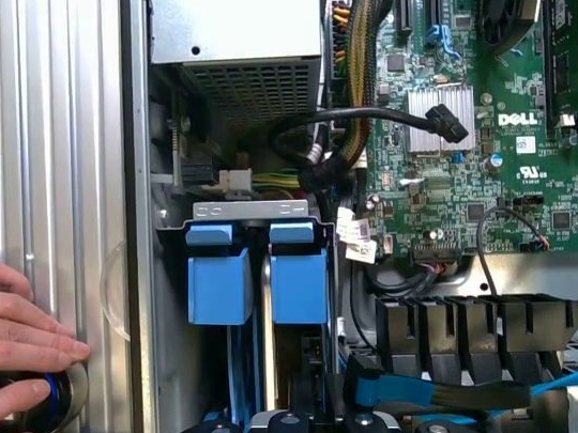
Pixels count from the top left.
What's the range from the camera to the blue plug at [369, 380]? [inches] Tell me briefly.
In camera coordinates, the blue plug at [369, 380] has a depth of 4.8 inches.

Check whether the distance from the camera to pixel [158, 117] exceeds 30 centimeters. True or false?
False.

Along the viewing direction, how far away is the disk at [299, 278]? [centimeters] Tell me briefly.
Along the camera's viewing axis, the disk at [299, 278] is 16.2 centimeters out.

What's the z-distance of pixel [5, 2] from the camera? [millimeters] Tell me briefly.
Pixel [5, 2] sits 335 millimeters from the camera.

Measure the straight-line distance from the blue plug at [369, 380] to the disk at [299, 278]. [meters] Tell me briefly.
The estimated distance from the disk at [299, 278] to the blue plug at [369, 380] is 0.050 meters.

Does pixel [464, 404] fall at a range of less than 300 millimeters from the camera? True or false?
True.

